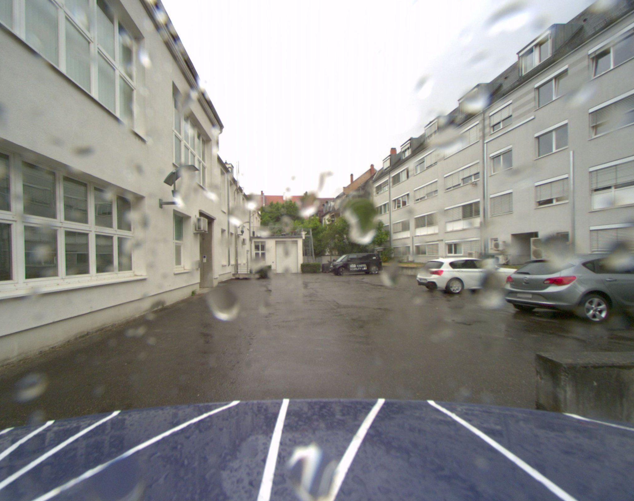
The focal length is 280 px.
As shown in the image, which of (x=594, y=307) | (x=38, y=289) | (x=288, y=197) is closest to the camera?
(x=38, y=289)

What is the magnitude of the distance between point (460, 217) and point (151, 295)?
25.6 meters

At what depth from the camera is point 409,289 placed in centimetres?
1428

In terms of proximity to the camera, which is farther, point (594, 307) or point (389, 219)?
point (389, 219)

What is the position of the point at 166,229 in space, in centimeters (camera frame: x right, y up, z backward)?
(-473, 67, -838)

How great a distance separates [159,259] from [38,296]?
371 centimetres

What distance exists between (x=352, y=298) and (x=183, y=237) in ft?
23.2

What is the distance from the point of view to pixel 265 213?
201 ft

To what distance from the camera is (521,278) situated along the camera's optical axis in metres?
7.54

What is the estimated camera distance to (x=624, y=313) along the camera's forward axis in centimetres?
667

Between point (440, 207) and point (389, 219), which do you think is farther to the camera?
point (389, 219)

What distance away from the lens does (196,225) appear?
10600 mm

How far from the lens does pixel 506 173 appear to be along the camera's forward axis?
21517mm

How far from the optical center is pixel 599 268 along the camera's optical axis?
684 centimetres

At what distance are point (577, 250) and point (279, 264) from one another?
2338 cm

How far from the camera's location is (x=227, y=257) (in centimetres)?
1899

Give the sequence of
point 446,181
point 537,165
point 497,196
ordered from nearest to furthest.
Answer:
point 537,165
point 497,196
point 446,181

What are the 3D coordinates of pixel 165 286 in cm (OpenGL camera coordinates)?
(-469, -112, -817)

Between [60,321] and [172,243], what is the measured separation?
4.72 m

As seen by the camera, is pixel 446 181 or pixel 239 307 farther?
pixel 446 181

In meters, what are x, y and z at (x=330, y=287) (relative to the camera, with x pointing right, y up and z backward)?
(0.61, -2.01, -15.24)

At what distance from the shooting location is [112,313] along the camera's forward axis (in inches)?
221

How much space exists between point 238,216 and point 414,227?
777 inches
